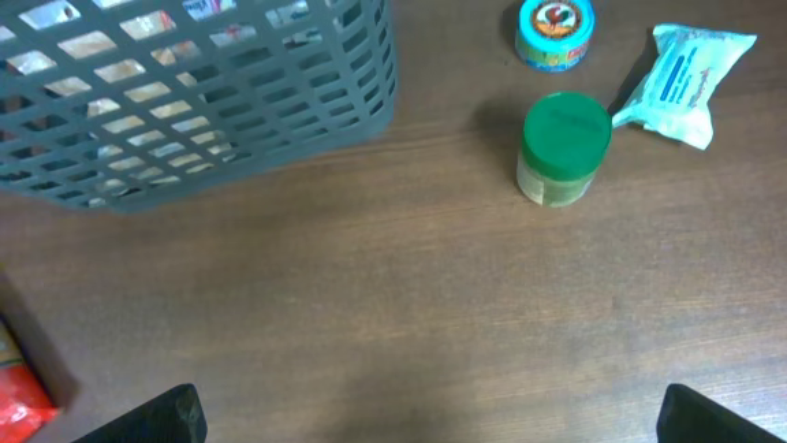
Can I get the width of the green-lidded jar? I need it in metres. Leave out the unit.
0.061

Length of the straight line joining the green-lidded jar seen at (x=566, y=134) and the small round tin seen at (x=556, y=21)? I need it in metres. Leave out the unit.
0.161

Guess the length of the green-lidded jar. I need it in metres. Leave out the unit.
0.096

